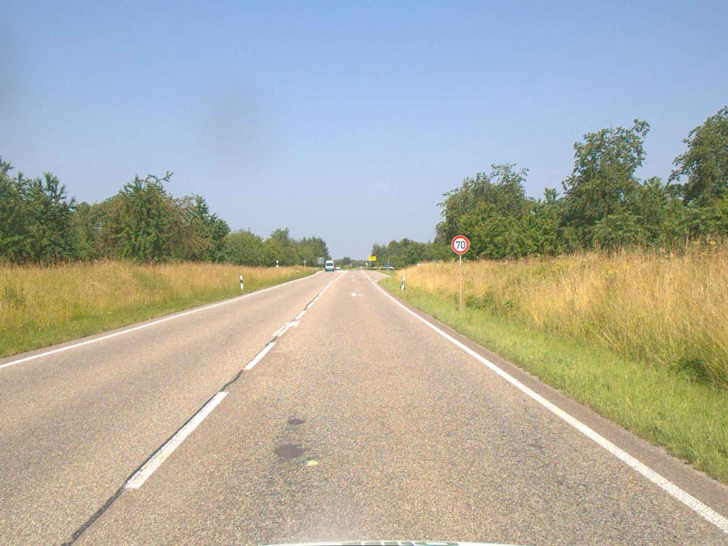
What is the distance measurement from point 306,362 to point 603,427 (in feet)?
19.7

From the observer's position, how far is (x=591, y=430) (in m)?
7.17

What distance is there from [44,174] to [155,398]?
66.6 meters

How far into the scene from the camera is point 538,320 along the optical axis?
18323 millimetres

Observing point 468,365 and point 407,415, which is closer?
point 407,415

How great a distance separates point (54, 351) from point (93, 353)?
861mm

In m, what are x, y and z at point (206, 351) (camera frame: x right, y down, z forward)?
(-2.96, 1.42, 13.80)

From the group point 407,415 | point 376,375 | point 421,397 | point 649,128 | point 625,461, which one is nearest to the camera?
point 625,461

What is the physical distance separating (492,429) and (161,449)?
3.13 meters

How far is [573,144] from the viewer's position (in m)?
54.0

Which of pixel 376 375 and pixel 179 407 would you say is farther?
pixel 376 375

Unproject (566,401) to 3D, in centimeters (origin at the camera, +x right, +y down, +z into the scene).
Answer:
(238, 145, 864)

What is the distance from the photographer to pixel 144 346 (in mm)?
14821

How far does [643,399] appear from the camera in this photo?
27.1ft

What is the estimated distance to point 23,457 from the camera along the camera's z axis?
20.2ft

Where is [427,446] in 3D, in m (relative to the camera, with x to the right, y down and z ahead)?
(0.56, 1.46, 6.51)

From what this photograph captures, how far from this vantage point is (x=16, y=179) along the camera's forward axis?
56840 mm

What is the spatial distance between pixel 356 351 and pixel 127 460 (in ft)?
27.0

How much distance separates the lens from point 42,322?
58.8 ft

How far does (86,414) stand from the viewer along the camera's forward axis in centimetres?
794

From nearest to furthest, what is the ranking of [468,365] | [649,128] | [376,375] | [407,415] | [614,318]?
[407,415], [376,375], [468,365], [614,318], [649,128]

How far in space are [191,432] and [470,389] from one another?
394cm

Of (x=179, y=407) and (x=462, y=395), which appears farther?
(x=462, y=395)
